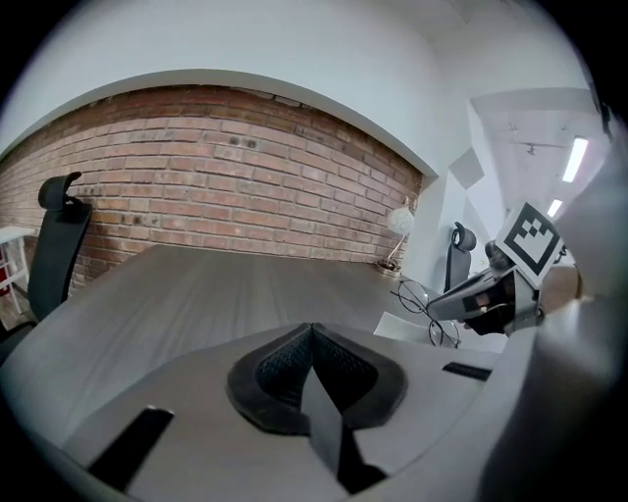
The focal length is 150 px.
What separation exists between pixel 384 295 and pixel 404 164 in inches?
32.12

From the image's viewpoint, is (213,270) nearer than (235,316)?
No

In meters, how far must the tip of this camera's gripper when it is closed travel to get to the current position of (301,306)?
0.222

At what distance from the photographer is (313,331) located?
98mm

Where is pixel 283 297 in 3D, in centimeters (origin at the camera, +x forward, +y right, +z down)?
(34.0, -6.5, 10.5)

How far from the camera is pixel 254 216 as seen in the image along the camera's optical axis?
566 millimetres

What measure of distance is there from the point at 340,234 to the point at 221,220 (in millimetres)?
537

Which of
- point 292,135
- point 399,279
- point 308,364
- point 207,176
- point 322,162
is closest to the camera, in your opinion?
point 308,364

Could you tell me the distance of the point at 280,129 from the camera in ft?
1.611

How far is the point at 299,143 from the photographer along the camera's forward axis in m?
0.534

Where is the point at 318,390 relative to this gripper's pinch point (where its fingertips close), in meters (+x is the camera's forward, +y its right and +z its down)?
(0.034, 0.002, 0.117)

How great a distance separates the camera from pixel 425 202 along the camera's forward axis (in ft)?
2.625

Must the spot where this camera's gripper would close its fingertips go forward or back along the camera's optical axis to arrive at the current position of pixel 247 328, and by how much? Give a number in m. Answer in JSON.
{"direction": "forward", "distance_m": 0.111}

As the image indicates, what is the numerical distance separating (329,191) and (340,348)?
0.661 metres

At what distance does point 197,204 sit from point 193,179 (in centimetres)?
9.7

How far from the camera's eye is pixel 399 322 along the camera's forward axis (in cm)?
24.0

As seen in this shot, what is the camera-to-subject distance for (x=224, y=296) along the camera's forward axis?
286mm

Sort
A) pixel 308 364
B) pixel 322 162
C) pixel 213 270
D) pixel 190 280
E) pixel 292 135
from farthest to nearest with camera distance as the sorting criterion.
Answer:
1. pixel 322 162
2. pixel 292 135
3. pixel 213 270
4. pixel 190 280
5. pixel 308 364

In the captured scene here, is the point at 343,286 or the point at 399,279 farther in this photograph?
the point at 399,279

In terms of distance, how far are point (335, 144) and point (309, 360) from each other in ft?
2.496

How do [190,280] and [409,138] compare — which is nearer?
[190,280]

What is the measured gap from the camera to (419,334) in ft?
0.703

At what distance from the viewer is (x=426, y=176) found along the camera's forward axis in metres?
0.779

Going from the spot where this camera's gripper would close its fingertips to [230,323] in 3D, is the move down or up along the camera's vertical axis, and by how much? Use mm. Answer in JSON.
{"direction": "down", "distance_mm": 66}

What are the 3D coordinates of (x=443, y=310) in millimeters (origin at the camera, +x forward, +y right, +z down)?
(154, 179, 77)

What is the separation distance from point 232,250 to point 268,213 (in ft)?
0.708

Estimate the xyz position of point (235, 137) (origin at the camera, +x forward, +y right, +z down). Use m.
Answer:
(0.447, -0.291, -0.446)
